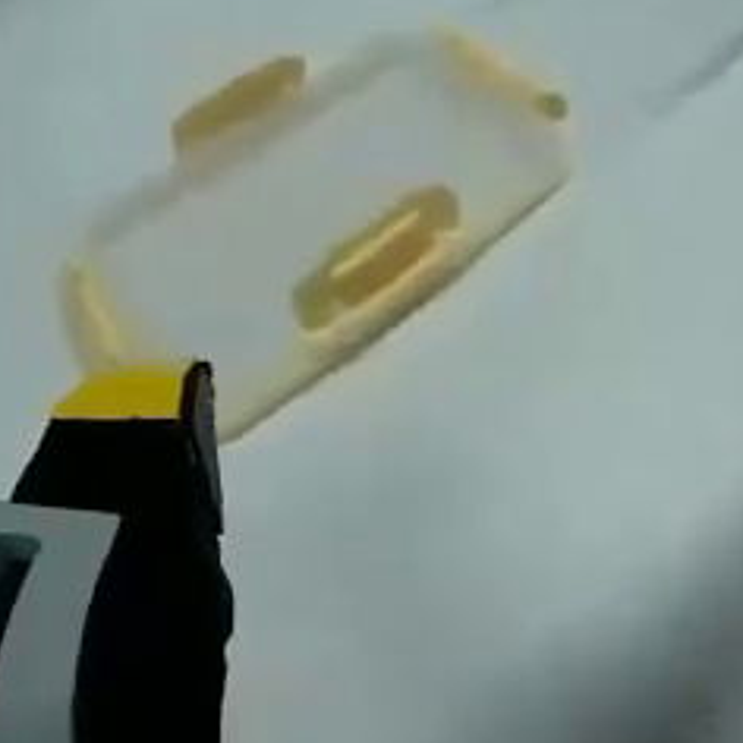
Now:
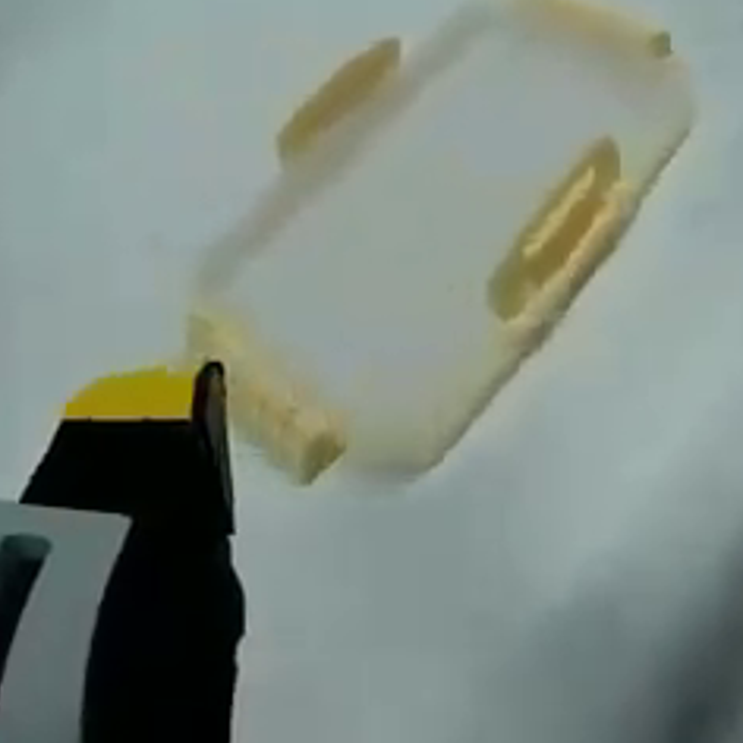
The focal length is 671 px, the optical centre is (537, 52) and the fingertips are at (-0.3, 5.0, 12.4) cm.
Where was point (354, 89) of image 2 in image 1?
[253, 98]
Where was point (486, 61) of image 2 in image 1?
[395, 93]
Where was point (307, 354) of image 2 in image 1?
[155, 320]
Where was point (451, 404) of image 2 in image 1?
[250, 398]
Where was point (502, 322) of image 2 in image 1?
[306, 332]
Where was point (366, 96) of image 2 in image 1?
[267, 105]
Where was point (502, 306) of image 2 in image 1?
[307, 317]
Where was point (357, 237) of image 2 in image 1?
[225, 230]
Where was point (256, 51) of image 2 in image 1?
[199, 47]
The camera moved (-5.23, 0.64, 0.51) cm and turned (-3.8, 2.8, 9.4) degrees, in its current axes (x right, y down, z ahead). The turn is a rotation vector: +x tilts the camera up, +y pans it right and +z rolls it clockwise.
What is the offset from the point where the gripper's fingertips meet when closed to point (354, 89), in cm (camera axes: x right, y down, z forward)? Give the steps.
In image 1: (253, 98)
Lens distortion: too large to triangulate
Depth by eye ~ 23.2 cm
Right of the camera ~ -6.5 cm
Down from the camera ~ 1.3 cm
From the fingertips = (right, down, depth) - fingertips = (-6.5, 1.3, 23.2) - (-0.3, 5.0, 12.4) = (-6.2, -3.7, 10.8) cm
Between the fingers? no
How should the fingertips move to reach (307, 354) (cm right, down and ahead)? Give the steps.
In image 1: (155, 320)
Lens distortion: too large to triangulate
Depth by eye ~ 18.6 cm
Right of the camera ~ -7.2 cm
Down from the camera ~ 9.4 cm
From the fingertips = (right, down, depth) - fingertips = (-7.2, 9.4, 18.6) - (-0.3, 5.0, 12.4) = (-6.9, 4.4, 6.2) cm
Between the fingers? no
